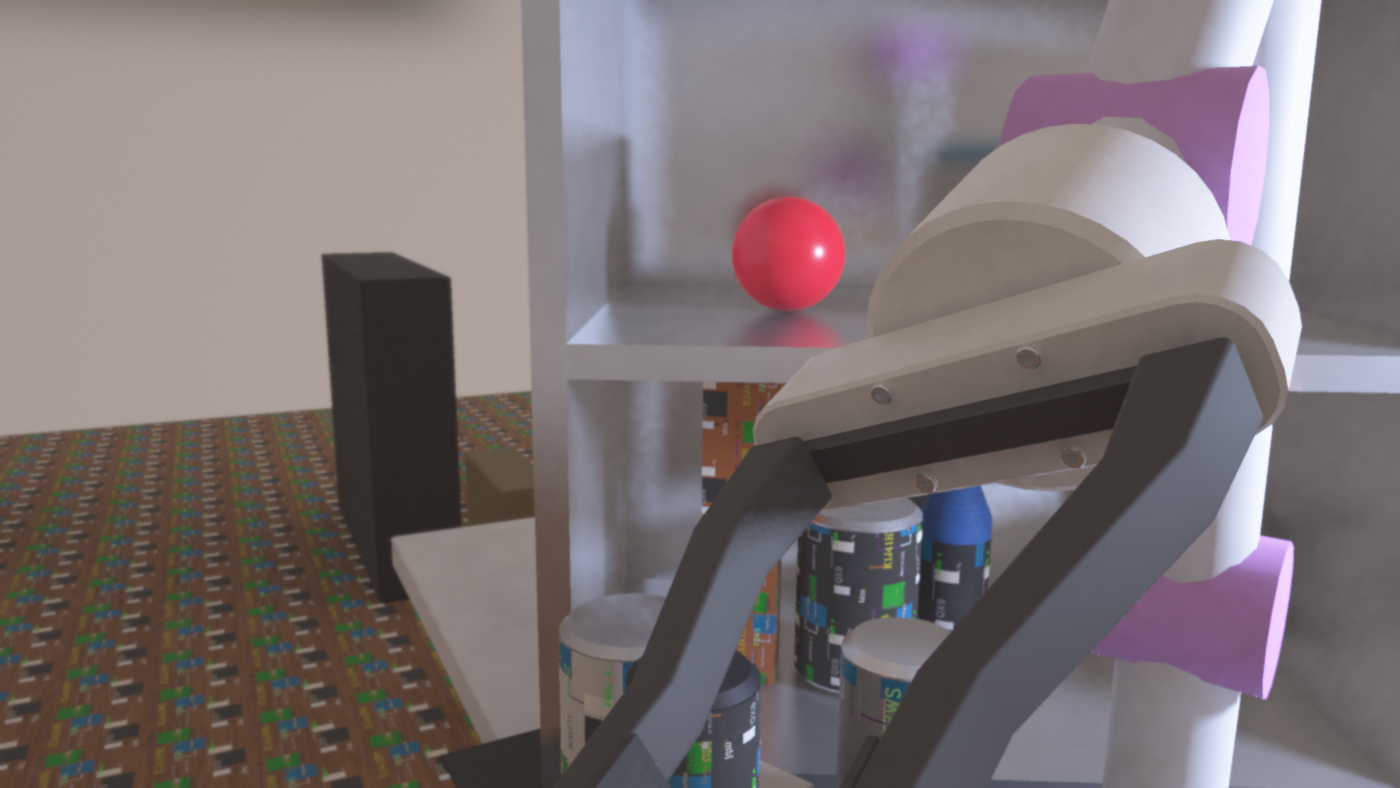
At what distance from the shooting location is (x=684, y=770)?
0.382 metres

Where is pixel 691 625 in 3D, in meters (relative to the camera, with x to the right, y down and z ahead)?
(-0.002, 0.041, 0.181)

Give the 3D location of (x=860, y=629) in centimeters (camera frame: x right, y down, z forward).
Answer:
(6.8, 10.0, 43.6)

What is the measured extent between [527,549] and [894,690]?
0.545 metres

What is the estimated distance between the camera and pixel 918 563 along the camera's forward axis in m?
0.613

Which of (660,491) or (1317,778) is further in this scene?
(660,491)

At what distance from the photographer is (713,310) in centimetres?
61.3

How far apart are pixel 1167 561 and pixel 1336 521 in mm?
535

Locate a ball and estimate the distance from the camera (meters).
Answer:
[788, 253], 0.575 meters

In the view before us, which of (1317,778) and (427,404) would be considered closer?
(1317,778)

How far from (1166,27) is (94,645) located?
268.4cm

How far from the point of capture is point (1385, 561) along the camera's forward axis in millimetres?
546

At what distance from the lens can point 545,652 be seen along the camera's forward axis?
0.525m

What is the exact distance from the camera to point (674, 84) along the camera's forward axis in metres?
0.710

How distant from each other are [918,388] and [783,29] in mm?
541

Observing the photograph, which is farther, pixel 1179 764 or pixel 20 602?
pixel 20 602

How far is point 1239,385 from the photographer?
0.172 metres

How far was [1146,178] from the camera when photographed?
235 millimetres
